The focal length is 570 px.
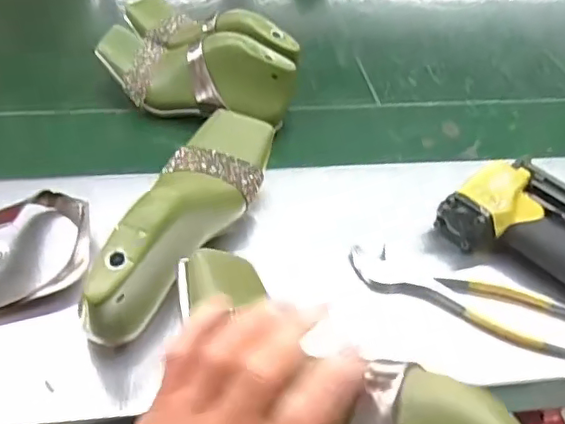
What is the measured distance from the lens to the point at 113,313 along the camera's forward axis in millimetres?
392

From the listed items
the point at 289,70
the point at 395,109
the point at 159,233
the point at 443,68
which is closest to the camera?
the point at 159,233

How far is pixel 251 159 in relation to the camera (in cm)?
52.3

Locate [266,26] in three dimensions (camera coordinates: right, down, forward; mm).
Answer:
(-20, -226, 690)

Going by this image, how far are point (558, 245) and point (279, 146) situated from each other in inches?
13.34

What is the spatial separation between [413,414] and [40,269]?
1.223 ft

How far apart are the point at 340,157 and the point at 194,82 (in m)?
0.201

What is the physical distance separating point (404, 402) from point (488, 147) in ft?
1.729

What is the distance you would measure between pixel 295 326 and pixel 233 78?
43.9cm

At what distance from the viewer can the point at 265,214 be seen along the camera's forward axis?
56.5cm

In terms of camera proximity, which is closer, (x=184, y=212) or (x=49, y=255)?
(x=184, y=212)

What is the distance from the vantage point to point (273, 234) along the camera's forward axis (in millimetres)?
553

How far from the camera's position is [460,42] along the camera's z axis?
0.906 meters

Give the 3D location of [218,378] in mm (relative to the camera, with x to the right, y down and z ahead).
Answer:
(-30, 76, 264)

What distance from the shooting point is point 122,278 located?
1.254ft

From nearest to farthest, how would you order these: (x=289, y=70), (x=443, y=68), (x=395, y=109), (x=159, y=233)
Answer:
1. (x=159, y=233)
2. (x=289, y=70)
3. (x=395, y=109)
4. (x=443, y=68)

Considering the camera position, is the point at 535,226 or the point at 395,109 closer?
the point at 535,226

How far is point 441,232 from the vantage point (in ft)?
1.835

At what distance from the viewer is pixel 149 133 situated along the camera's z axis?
712 millimetres

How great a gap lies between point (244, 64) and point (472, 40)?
0.441 m

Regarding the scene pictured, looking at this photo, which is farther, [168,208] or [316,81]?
[316,81]

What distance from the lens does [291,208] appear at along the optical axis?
566 mm

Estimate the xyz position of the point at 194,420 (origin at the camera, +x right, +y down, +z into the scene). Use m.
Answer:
(-0.042, 0.098, 0.271)
